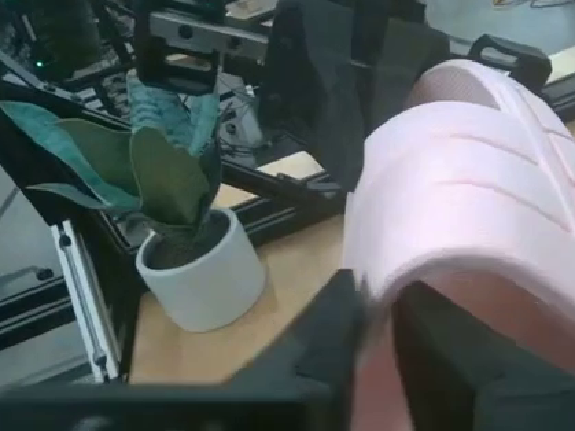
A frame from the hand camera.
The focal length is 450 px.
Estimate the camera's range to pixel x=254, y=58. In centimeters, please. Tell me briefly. From the lens, pixel x=254, y=58 is about 20.3 cm away.
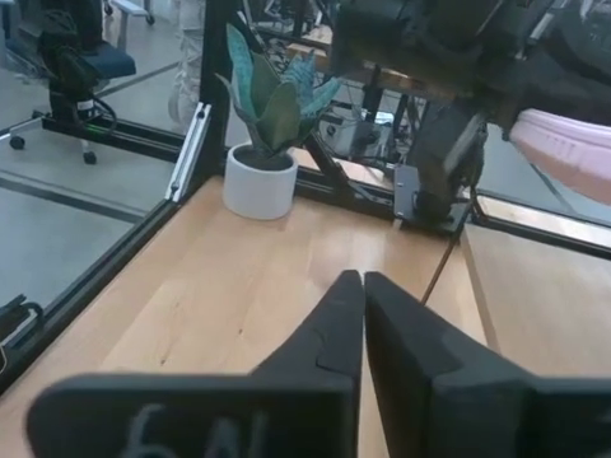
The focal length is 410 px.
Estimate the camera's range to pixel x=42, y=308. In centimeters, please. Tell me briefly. From the lens, pixel x=42, y=308 is about 37.0 cm away.
